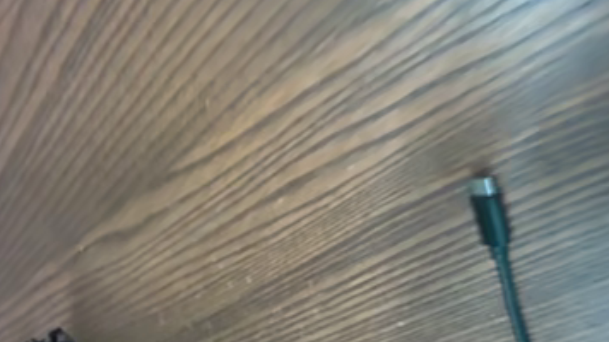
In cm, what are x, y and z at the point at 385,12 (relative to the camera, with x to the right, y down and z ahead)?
(3.1, -6.0, 20.9)

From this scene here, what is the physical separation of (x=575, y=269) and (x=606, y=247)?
14 mm

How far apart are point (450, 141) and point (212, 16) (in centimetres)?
11.8

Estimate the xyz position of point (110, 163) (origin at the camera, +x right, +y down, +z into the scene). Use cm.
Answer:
(-10.1, -0.4, 30.6)

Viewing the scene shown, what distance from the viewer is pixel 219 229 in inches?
11.01

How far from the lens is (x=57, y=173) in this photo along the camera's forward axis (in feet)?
1.083

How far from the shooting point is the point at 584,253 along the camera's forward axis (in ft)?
0.637

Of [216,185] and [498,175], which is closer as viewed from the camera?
[498,175]

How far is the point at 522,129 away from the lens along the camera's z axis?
0.636 feet

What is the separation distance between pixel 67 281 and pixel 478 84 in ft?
0.901

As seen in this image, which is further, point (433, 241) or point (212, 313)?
point (212, 313)

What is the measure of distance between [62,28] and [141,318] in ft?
0.533

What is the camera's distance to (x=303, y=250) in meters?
0.257

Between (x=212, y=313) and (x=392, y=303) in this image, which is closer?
(x=392, y=303)

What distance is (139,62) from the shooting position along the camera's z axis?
277 millimetres

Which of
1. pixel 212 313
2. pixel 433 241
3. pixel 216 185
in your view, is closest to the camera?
pixel 433 241

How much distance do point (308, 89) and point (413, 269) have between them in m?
0.087

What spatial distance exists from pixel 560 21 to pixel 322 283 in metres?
0.150

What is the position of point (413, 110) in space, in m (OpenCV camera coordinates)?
(0.043, -0.024, 0.213)

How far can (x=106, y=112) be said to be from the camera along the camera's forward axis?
297mm

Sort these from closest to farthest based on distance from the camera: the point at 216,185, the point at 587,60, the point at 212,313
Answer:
the point at 587,60
the point at 216,185
the point at 212,313

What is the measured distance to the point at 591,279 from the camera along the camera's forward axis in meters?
0.195

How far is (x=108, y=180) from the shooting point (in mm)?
310
